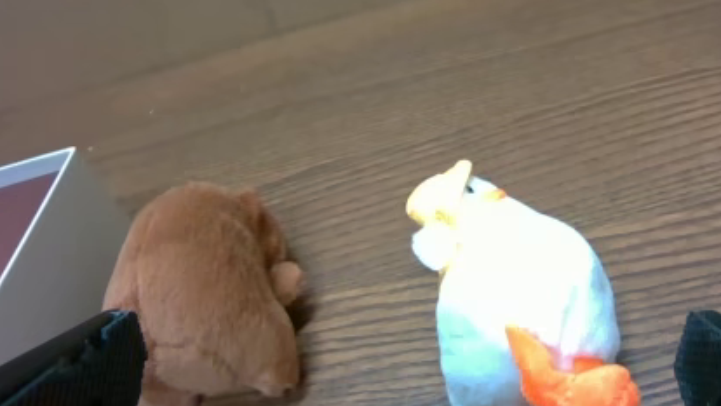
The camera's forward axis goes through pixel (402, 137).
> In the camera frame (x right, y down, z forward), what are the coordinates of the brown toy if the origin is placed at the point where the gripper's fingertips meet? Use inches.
[-3.4, 1.1, 6.0]
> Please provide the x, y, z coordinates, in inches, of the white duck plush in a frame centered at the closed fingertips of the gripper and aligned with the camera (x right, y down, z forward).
[1.7, 0.5, 4.6]
